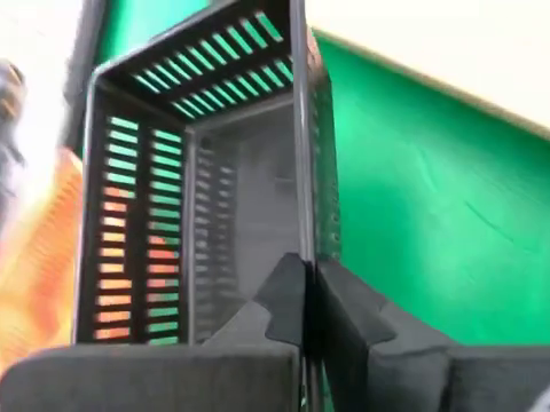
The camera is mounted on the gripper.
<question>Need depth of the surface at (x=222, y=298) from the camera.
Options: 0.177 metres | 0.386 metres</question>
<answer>0.177 metres</answer>
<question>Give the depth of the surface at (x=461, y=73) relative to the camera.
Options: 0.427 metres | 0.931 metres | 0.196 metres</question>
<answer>0.196 metres</answer>
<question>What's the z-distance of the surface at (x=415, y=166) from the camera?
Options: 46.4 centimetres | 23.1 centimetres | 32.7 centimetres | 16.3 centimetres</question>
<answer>23.1 centimetres</answer>
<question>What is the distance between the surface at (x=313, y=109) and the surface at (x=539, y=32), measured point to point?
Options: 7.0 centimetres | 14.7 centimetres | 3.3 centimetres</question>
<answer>14.7 centimetres</answer>
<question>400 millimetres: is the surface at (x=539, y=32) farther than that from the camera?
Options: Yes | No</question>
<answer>No</answer>
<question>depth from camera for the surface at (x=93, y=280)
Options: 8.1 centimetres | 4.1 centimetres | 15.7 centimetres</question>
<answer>15.7 centimetres</answer>
